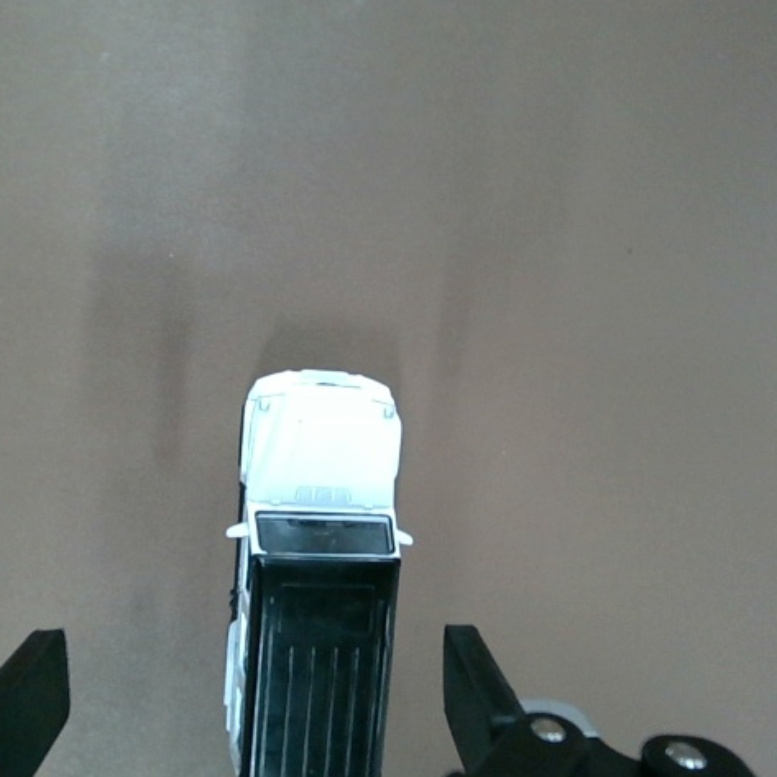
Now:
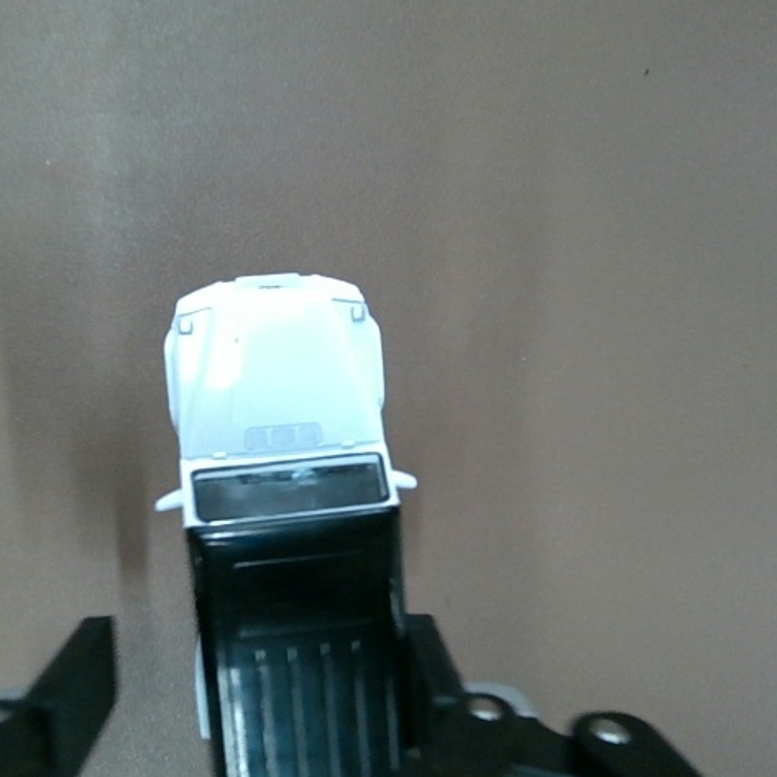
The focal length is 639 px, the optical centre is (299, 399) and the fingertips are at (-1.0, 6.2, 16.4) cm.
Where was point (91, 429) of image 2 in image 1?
[167, 458]
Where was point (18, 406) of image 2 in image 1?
[118, 433]
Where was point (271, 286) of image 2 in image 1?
[329, 383]
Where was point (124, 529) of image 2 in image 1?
[175, 534]
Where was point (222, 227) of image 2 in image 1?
[293, 322]
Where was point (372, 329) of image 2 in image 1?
[396, 424]
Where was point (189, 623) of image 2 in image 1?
[221, 617]
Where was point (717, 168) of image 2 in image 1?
[671, 332]
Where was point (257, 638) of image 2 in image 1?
[289, 638]
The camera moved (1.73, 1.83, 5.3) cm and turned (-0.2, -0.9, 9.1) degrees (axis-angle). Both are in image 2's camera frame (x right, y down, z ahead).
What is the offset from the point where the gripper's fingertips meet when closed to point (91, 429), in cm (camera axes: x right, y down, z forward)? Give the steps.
Match in image 1: (167, 458)
Lens distortion: small
Corrected for the turn = (167, 458) rotated by (0.2, 0.9, -9.1) degrees = (188, 475)
Shift in x = 188 - 91 = 97 px
Pixels from centre = 188 - 299 = -111 px
Depth = (focal length * move right - pixels from centre * move ahead) / shift = (639 * 1.73 - (-111) * 5.3) / 97 = (1105.47 - (-588.3)) / 97 = 1693.77 / 97 = 17.5 cm
Right of the camera = (x - centre x) * depth / focal length = (91 - 299) * 17.5 / 639 = -5.7 cm
Down from the camera = (y - centre y) * depth / focal length = (429 - 399) * 17.5 / 639 = 0.8 cm
From the fingertips = (right, down, depth) - fingertips = (-5.7, 0.8, 17.5) - (-1.0, 6.2, 16.4) = (-4.7, -5.4, 1.1) cm
Between the fingers? no
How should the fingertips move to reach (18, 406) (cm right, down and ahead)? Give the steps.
Match in image 1: (118, 433)
Lens distortion: small
Corrected for the turn = (118, 433) rotated by (0.2, 0.9, -9.1) degrees = (136, 458)
Shift in x = 136 - 18 = 118 px
Pixels from centre = 136 - 299 = -163 px
Depth = (focal length * move right - pixels from centre * move ahead) / shift = (639 * 1.73 - (-163) * 5.3) / 118 = (1105.47 - (-863.9)) / 118 = 1969.37 / 118 = 16.7 cm
Right of the camera = (x - centre x) * depth / focal length = (18 - 299) * 16.7 / 639 = -7.3 cm
Down from the camera = (y - centre y) * depth / focal length = (406 - 399) * 16.7 / 639 = 0.2 cm
From the fingertips = (right, down, depth) - fingertips = (-7.3, 0.2, 16.7) - (-1.0, 6.2, 16.4) = (-6.3, -6.0, 0.3) cm
Between the fingers? no
